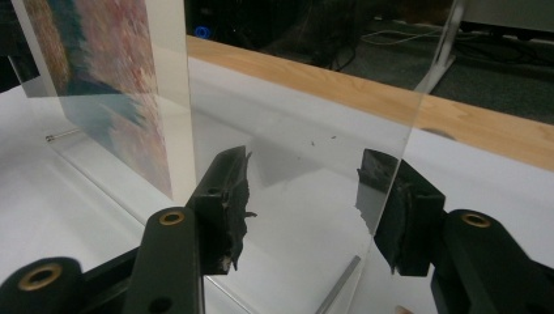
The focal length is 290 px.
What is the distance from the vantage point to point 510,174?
23.0cm

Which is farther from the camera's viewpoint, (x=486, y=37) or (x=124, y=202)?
(x=486, y=37)

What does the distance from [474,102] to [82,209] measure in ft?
5.08

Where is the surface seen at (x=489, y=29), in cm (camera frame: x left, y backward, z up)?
(-125.0, -165.5, 74.7)

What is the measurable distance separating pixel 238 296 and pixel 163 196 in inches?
4.48

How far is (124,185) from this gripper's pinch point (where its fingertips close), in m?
0.22

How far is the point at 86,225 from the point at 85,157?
3.73 inches

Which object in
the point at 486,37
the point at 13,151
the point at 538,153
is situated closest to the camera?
the point at 538,153

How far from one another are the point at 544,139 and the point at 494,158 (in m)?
0.09

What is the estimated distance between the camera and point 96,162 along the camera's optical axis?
0.958 ft

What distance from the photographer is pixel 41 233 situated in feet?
0.77

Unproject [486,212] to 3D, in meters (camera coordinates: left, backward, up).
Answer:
(-0.155, -0.208, -0.041)

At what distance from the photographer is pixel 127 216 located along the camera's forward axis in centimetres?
23.9

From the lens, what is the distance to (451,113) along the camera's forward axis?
0.32 meters

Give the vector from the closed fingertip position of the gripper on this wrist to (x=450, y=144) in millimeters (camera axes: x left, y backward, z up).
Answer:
(-151, -147, 18)

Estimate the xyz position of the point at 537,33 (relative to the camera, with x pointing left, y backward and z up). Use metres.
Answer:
(-1.447, -1.569, 0.683)

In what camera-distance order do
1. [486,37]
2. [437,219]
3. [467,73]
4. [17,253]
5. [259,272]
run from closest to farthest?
1. [437,219]
2. [259,272]
3. [17,253]
4. [467,73]
5. [486,37]

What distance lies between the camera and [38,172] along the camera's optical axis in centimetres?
29.1

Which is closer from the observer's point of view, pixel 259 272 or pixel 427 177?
pixel 259 272

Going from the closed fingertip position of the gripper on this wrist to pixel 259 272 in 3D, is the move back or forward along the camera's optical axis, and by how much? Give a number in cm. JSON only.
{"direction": "forward", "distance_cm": 7.9}

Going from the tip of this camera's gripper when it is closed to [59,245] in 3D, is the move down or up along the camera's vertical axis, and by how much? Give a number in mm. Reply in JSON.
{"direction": "down", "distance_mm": 65}

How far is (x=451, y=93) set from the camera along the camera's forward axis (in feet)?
4.49

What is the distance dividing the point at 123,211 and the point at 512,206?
310 millimetres

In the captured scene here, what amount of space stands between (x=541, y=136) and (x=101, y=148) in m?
0.46

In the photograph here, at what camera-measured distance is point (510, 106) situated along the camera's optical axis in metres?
1.26

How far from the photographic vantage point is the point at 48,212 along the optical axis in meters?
0.25

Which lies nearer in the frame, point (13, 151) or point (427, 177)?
point (427, 177)
